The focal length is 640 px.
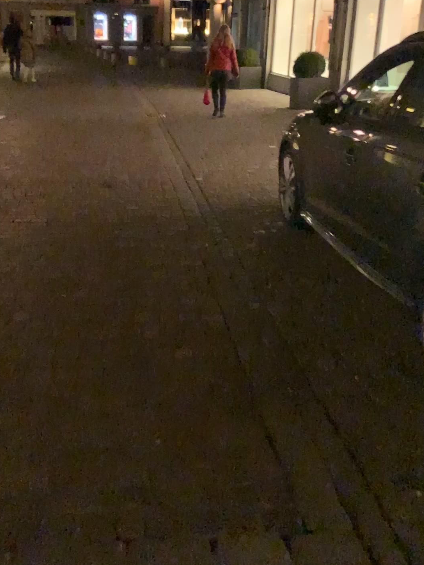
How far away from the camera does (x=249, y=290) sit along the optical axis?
3675 mm

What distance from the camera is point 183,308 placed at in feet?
11.2

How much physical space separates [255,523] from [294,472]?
0.29 m

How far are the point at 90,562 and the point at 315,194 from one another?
2.90 m

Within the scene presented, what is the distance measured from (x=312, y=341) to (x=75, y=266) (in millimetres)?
1612

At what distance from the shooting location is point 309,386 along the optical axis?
8.81ft

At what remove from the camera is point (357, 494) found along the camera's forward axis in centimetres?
207

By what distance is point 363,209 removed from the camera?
10.7 ft

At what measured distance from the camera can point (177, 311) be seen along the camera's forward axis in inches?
132

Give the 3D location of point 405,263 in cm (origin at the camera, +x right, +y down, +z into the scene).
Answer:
(84, -8, 281)

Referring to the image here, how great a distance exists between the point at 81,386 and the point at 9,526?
2.67 ft

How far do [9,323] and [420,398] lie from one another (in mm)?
1906

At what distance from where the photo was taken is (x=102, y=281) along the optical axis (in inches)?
146

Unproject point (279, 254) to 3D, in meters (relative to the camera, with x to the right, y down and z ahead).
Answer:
(0.45, -0.19, 4.28)

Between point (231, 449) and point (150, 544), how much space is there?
537mm

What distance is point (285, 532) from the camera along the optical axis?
189 centimetres

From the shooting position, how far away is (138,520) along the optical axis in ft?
6.21

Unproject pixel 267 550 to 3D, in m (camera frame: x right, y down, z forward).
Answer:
(0.15, 0.74, 1.82)
